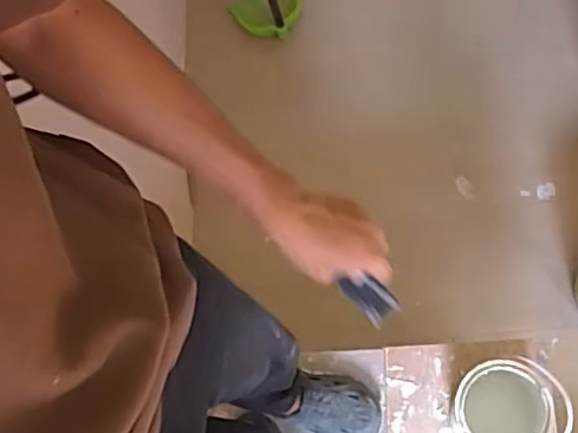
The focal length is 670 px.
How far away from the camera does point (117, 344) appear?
1.286ft

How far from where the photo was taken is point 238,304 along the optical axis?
0.69m

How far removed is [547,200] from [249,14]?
3.626 ft

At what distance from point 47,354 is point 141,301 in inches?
3.14

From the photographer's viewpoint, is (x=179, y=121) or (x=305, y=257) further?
(x=305, y=257)

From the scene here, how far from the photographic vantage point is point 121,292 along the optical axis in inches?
16.19

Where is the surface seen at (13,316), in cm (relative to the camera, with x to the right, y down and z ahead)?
(-12.2, 4.5, 32.5)

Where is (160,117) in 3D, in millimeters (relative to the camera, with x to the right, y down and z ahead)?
(-86, -67, 477)

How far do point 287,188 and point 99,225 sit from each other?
16.0 centimetres

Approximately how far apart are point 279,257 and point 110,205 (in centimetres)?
149.9

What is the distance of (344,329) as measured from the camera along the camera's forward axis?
190.3 cm

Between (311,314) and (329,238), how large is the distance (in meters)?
1.39

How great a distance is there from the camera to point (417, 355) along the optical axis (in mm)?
1289

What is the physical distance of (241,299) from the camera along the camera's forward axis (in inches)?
27.58

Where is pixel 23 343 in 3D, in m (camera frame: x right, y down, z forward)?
(-0.120, 0.058, 0.330)

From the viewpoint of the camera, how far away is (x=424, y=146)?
192.9 centimetres

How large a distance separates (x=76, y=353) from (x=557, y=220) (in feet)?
5.84

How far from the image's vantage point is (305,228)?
55.4 centimetres

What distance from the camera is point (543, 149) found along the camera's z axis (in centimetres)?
199.3
